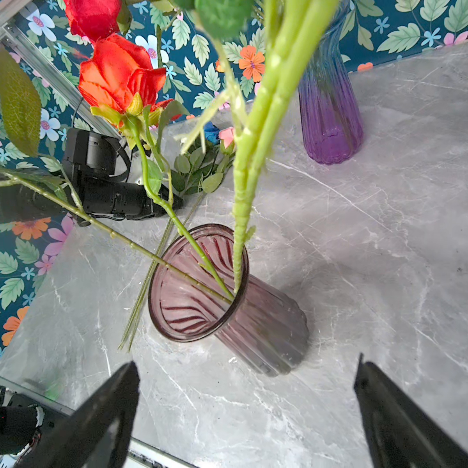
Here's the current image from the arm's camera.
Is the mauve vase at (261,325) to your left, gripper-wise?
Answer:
No.
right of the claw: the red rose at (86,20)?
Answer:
No.
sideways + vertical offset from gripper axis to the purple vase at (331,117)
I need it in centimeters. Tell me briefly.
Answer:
You'd move 14.0 centimeters to the right and 4.3 centimeters up.
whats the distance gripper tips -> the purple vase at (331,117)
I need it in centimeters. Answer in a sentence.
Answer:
The distance separating the purple vase at (331,117) from the fingertips is 41.0 centimeters.
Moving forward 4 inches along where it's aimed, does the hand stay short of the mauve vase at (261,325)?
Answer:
Yes.
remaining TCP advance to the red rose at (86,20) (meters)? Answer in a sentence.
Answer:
Depth-wise, along the approach, the red rose at (86,20) lies in front of the fingers by 0.240 meters.
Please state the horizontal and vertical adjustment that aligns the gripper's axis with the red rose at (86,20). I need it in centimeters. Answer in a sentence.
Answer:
Move the gripper 14.7 centimeters to the left and 13.8 centimeters up.
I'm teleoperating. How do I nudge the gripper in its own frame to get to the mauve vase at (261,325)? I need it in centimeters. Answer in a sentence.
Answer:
You'd move 1.7 centimeters to the right, 11.3 centimeters down and 12.9 centimeters forward.
